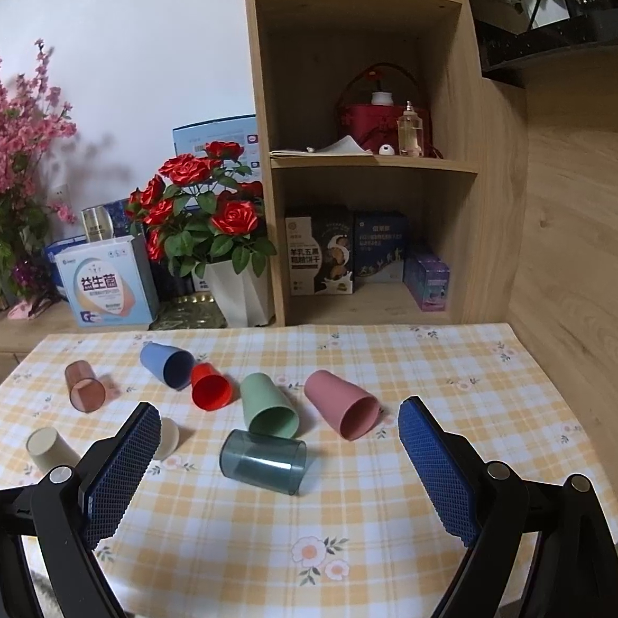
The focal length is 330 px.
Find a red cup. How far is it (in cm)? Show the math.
Position in the image: (212, 390)
Edges: (192, 388), (232, 385)
Span in the image = √((232 - 192)² + (388 - 385)²) = 40 px
Physical span ≈ 6.4 cm
Distance = focal length × physical span / span in the image = 330 × 6.4 / 40 = 52.8 cm
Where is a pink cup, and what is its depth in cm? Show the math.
Position in the image: (359, 418)
Edges: (324, 419), (357, 386)
Span in the image = √((357 - 324)² + (419 - 386)²) = 47 px
Physical span ≈ 6.3 cm
Distance = focal length × physical span / span in the image = 330 × 6.3 / 47 = 44.2 cm
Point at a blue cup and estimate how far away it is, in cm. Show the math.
Position in the image: (171, 364)
Edges: (161, 381), (170, 345)
Span in the image = √((170 - 161)² + (381 - 345)²) = 37 px
Physical span ≈ 6.4 cm
Distance = focal length × physical span / span in the image = 330 × 6.4 / 37 = 57.1 cm
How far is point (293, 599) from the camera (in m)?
0.244
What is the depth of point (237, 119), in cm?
74.1
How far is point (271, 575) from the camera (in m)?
0.271
